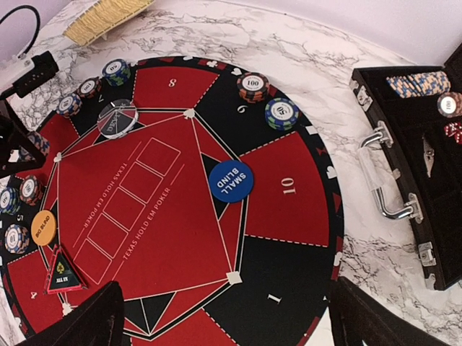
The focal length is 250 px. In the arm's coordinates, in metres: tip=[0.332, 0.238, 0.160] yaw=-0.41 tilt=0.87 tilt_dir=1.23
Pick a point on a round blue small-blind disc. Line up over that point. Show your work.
Round blue small-blind disc: pixel (232, 176)
Where the gripper would land: (238, 284)
Gap right in the picture: about -0.004 m
Gap up in the picture: about 0.113 m
Picture right, in the arm's axes = (cos(yaw), sin(yaw)) = (cos(-0.41), sin(-0.41)) = (0.917, -0.399)
Picture up, in the arm's axes = (-sin(yaw), cos(yaw)) = (0.399, 0.917)
Move = gap right * picture right + gap up * picture up = -0.004 * (0.917, -0.399) + 0.113 * (0.399, 0.917) = (0.041, 0.105) m
Target = tip + move = (0.332, 0.238) + (0.041, 0.105) = (0.373, 0.343) m
Length of the move = sqrt(0.041^2 + 0.105^2) = 0.113 m
Already lined up (within 0.02 m)? 0.113 >= 0.02, so no
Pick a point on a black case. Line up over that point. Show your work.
Black case: pixel (413, 117)
Where the gripper would land: (238, 284)
Gap right in the picture: about 0.246 m
Gap up in the picture: about 0.182 m
Picture right, in the arm's axes = (cos(yaw), sin(yaw)) = (cos(-0.41), sin(-0.41)) = (0.917, -0.399)
Picture up, in the arm's axes = (-sin(yaw), cos(yaw)) = (0.399, 0.917)
Move = gap right * picture right + gap up * picture up = 0.246 * (0.917, -0.399) + 0.182 * (0.399, 0.917) = (0.298, 0.069) m
Target = tip + move = (0.332, 0.238) + (0.298, 0.069) = (0.630, 0.307) m
Length of the move = sqrt(0.298^2 + 0.069^2) = 0.306 m
Already lined up (within 0.02 m)? 0.306 >= 0.02, so no
